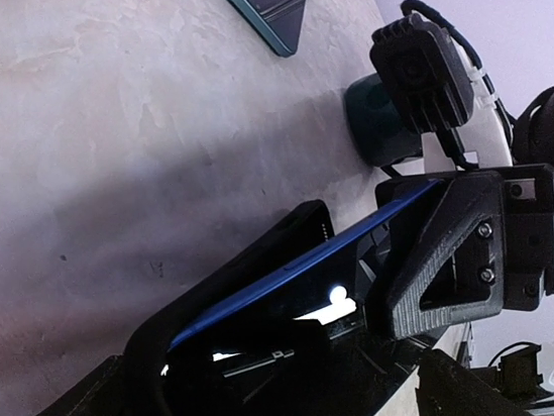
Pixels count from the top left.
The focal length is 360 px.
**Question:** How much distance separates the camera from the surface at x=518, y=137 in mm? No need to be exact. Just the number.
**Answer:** 185

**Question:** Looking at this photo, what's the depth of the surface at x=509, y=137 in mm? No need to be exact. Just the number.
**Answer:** 157

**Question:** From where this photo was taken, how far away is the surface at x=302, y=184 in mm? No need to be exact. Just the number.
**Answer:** 211

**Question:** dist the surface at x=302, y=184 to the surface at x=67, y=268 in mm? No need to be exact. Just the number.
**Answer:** 144

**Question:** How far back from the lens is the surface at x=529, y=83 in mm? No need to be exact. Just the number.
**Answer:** 502

